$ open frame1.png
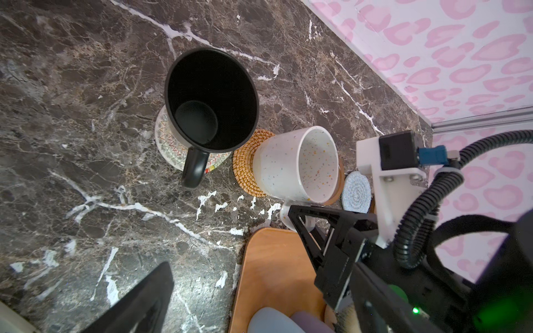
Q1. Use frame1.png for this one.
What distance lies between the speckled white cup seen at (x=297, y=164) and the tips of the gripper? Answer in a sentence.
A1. The fingertips are 13.1cm from the speckled white cup seen at (x=297, y=164).

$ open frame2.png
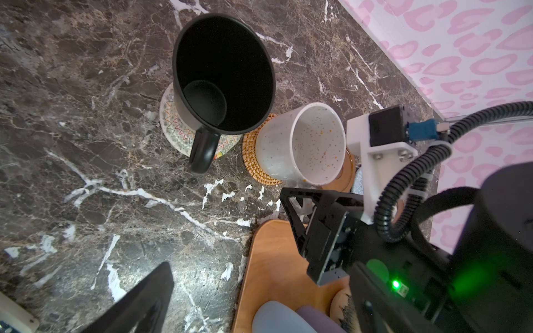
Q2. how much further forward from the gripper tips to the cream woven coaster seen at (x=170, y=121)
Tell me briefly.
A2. Approximately 15.8cm.

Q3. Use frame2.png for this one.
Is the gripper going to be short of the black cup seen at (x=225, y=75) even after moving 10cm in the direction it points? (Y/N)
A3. Y.

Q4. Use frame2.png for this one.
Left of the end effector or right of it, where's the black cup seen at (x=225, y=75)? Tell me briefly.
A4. left

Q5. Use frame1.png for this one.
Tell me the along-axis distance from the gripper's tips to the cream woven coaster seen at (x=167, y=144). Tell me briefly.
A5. 16.4cm.

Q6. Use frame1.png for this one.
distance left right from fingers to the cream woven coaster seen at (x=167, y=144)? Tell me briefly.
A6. That's 11.9cm to the left.

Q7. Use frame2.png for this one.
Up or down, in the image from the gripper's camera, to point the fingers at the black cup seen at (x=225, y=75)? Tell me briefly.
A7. The gripper should go up.

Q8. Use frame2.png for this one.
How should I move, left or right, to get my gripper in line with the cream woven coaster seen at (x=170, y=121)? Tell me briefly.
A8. Left, that's it.

